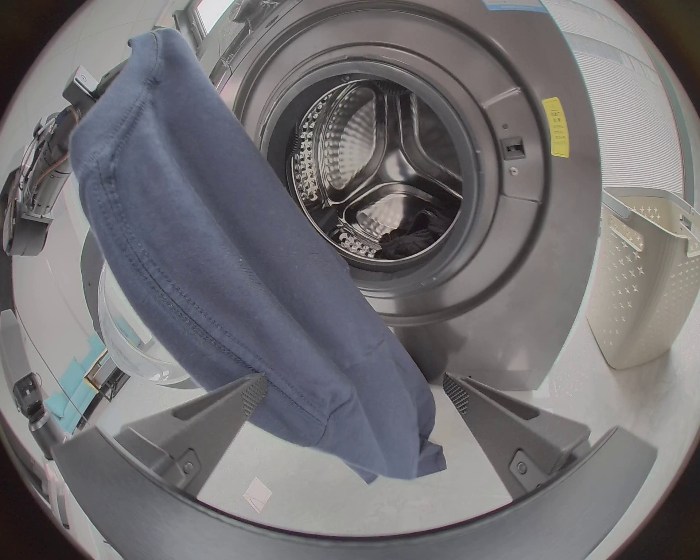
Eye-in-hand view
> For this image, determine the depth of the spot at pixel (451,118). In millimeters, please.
That's 129 millimeters.
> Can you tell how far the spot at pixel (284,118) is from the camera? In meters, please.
The spot at pixel (284,118) sits about 0.201 meters away.
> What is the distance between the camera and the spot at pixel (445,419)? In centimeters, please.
That's 33.2 centimeters.
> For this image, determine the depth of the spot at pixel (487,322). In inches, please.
Its depth is about 9.3 inches.
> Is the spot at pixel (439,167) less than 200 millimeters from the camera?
no
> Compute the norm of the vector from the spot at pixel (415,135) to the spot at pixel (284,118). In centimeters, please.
roughly 30.5 centimeters
